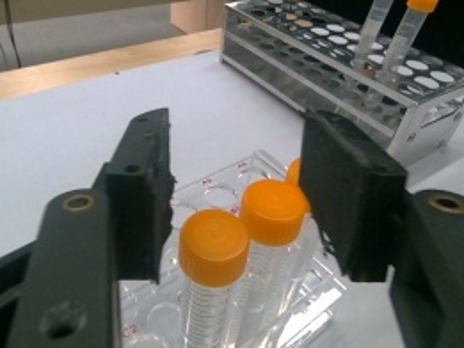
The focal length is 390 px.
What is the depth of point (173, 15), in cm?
249.4
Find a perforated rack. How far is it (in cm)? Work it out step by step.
Pixel: (290, 41)
Edge pixels: (224, 24), (455, 125)
Apparent size = √((455 − 224)² + (125 − 24)²) = 252 px
Actual size ≈ 25.5 cm
Distance = focal length × actual size ÷ apparent size = 390 × 25.5 ÷ 252 = 39.5 cm
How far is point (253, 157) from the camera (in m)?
0.224
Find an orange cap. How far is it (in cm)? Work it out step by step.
Pixel: (214, 238)
Edge pixels: (214, 210), (214, 286)
Apparent size = 286 − 210 = 76 px
Actual size ≈ 2.2 cm
Distance = focal length × actual size ÷ apparent size = 390 × 2.2 ÷ 76 = 11.3 cm
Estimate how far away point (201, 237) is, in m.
0.111
